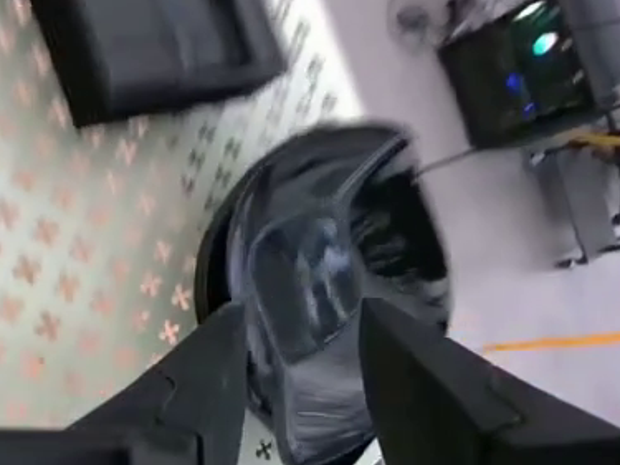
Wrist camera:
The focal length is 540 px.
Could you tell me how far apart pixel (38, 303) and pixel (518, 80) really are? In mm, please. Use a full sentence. The actual distance between pixel (38, 303) and pixel (518, 80) is close to 2276 millimetres.
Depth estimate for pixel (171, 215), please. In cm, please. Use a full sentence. Pixel (171, 215) sits 16.6 centimetres from the camera.
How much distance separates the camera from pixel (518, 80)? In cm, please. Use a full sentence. Measured from the camera, pixel (518, 80) is 215.0 centimetres away.
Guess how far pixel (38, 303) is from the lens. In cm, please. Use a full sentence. Pixel (38, 303) lies at roughly 13.0 centimetres from the camera.
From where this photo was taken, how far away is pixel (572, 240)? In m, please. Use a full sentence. From the viewpoint of this photo, pixel (572, 240) is 2.785 metres away.
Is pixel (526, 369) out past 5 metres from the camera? No
